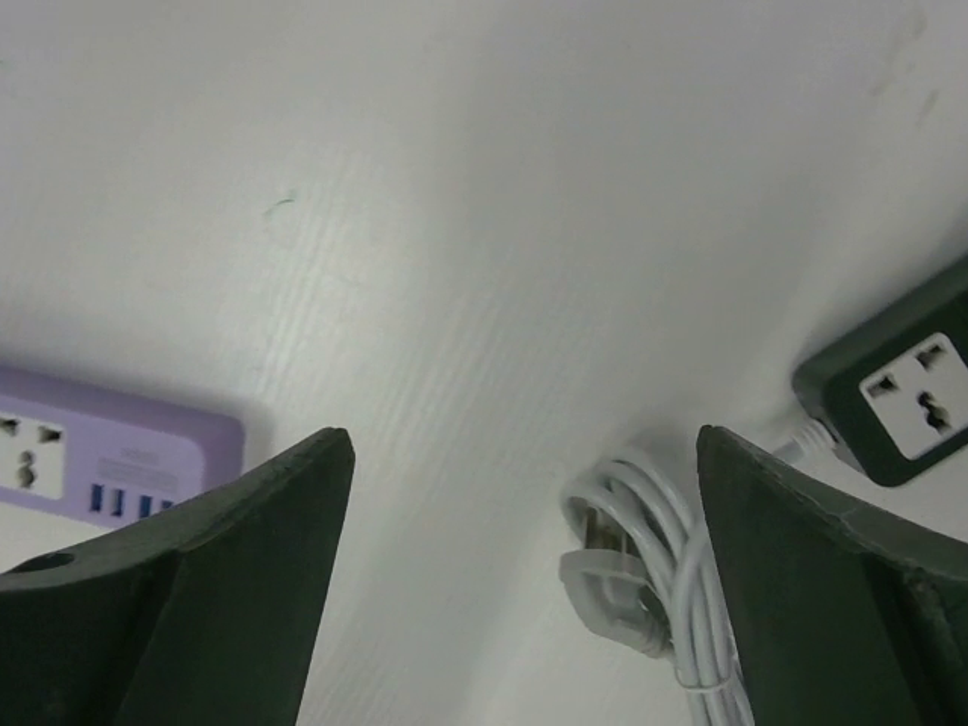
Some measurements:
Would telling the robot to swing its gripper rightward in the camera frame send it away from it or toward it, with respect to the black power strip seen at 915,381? toward it
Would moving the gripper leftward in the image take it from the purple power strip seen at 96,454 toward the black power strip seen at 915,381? no
